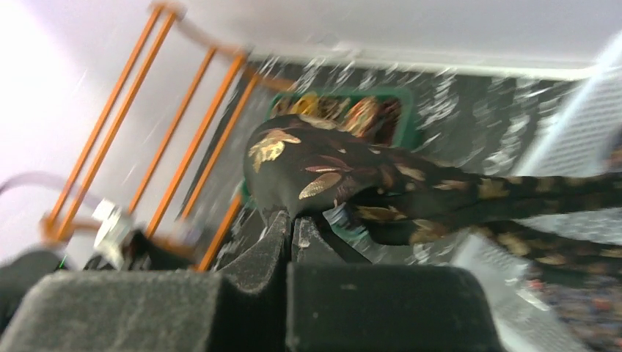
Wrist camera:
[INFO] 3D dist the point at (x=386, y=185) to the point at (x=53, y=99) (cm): 81.7
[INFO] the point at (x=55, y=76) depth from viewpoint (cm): 67.8
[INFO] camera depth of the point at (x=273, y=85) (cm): 79.1
